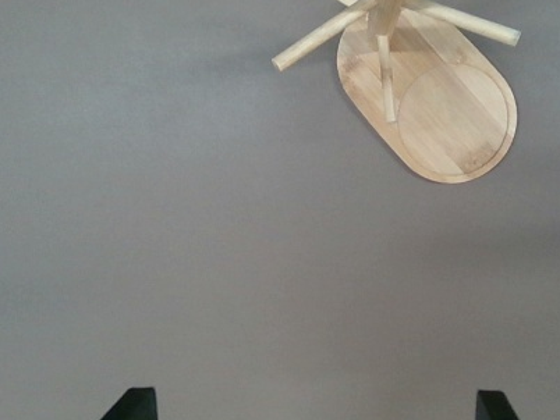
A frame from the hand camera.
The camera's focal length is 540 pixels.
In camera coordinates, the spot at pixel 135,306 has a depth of 660 mm.
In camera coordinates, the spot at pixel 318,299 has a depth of 627 mm.
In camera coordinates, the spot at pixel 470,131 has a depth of 562 mm.
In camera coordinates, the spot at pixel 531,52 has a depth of 549 mm.
